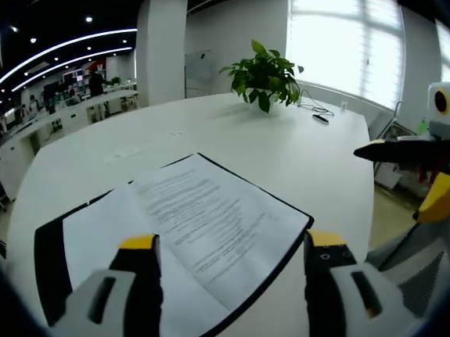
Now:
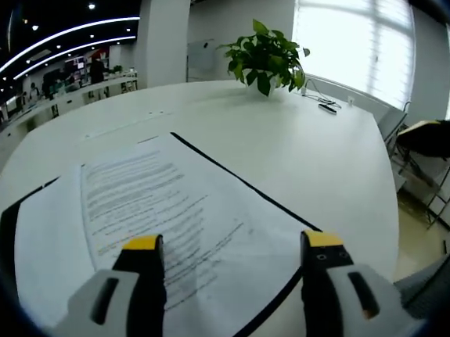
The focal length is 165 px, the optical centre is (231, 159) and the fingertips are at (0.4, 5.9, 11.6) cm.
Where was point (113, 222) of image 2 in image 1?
[180, 222]
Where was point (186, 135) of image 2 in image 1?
[209, 154]
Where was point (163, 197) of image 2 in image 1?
[210, 202]
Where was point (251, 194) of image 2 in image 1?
[267, 196]
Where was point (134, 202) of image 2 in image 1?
[191, 208]
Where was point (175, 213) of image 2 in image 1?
[222, 211]
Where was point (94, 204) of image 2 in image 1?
[158, 212]
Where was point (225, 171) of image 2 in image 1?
[246, 182]
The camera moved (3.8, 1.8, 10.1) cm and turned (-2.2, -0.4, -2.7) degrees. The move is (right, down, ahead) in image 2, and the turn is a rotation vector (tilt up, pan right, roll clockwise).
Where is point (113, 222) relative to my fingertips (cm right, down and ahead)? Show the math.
In image 1: (180, 222)
Lens distortion: too large to triangulate
Depth by eye ~ 12.5 cm
Right of the camera ~ -11.8 cm
Down from the camera ~ 6.3 cm
From the fingertips = (right, down, depth) - fingertips = (-11.8, 6.3, 12.5) - (0.4, 5.9, 11.6) = (-12.2, 0.4, 0.9) cm
If I closed now, would that point be between the fingertips? no
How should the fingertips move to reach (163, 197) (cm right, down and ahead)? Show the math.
In image 1: (210, 202)
Lens distortion: too large to triangulate
Depth by eye ~ 16.4 cm
Right of the camera ~ -7.4 cm
Down from the camera ~ 4.1 cm
From the fingertips = (right, down, depth) - fingertips = (-7.4, 4.1, 16.4) - (0.4, 5.9, 11.6) = (-7.8, -1.8, 4.8) cm
If I closed now, would that point be between the fingertips? no
